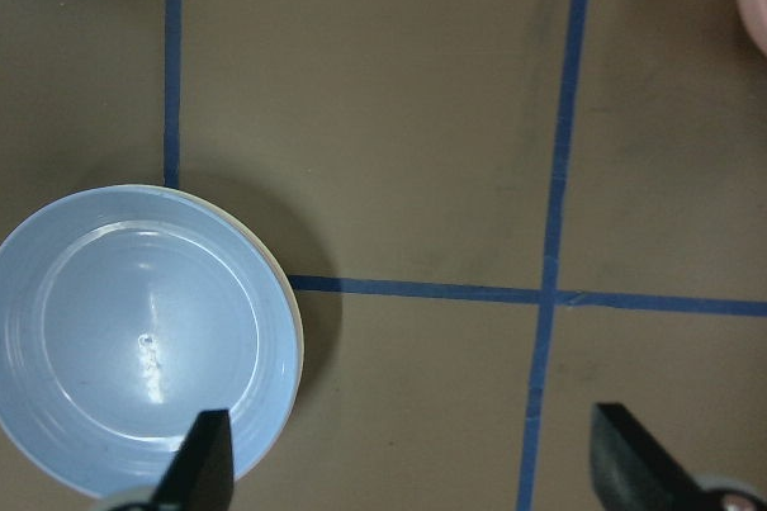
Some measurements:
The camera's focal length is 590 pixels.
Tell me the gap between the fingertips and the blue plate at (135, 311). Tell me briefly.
approx 11.6 inches
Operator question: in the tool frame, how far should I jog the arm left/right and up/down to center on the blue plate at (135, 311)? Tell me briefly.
Shift 6.6 inches to the left and 1.6 inches down.
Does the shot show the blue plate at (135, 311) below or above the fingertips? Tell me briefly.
In the shot, the blue plate at (135, 311) is above the fingertips.
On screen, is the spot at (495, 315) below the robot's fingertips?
No.
